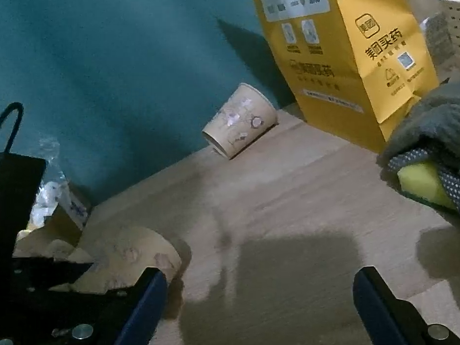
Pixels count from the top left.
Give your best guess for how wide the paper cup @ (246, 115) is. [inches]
2.4 in
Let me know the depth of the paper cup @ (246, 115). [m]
0.372 m
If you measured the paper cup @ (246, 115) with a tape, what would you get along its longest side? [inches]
3.6 in
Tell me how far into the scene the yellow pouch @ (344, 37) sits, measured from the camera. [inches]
7.7 in
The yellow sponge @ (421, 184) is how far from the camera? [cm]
19.2 cm
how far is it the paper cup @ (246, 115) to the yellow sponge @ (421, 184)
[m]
0.240 m
